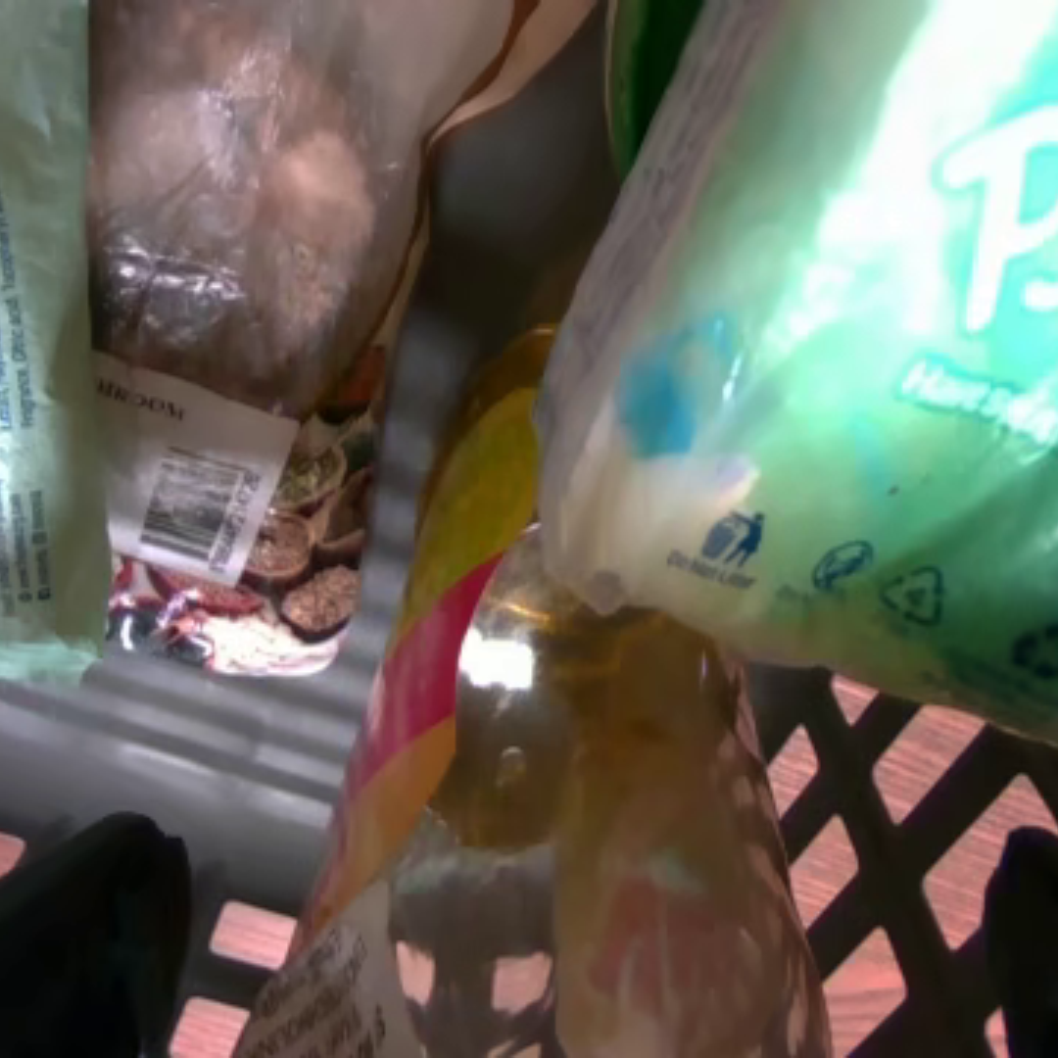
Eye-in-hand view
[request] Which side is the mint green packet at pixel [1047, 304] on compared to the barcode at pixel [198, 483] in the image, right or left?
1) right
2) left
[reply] 1
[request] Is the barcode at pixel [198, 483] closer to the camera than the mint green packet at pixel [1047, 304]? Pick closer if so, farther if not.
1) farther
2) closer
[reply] 1
